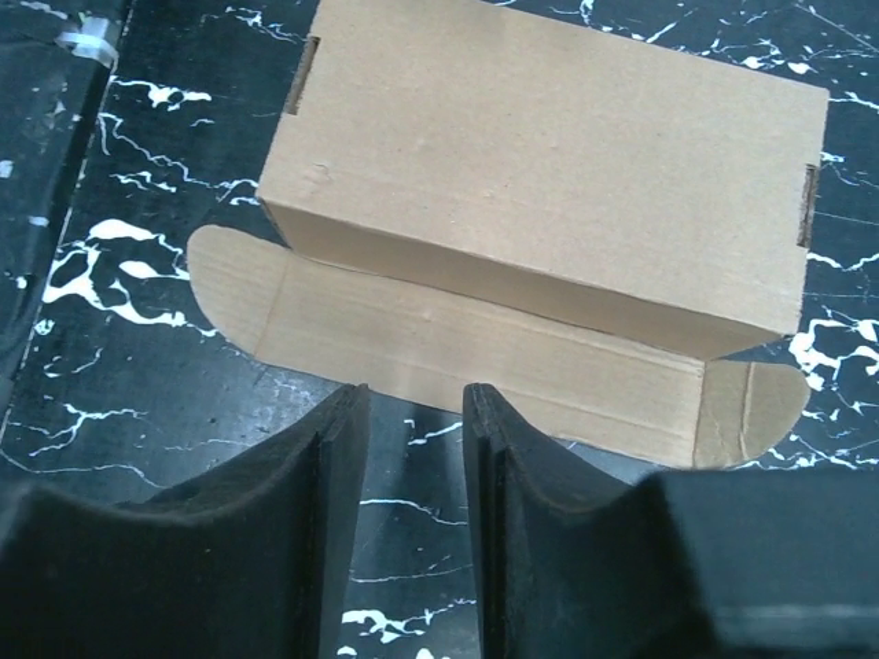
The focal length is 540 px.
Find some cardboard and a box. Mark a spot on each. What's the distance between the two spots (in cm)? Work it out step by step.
Cardboard: pixel (514, 158), depth ~ 17.8 cm
Box: pixel (554, 212), depth ~ 17.6 cm
Offset in the image plane ~ 2.2 cm
Depth offset = 17.8 - 17.6 = 0.2 cm
Total distance = sqrt(offset in the image plane**2 + depth offset**2) = sqrt(2.2**2 + 0.2**2) = 2.2 cm
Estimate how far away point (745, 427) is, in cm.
21.9
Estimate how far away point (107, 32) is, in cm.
23.9
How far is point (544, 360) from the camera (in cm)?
22.0
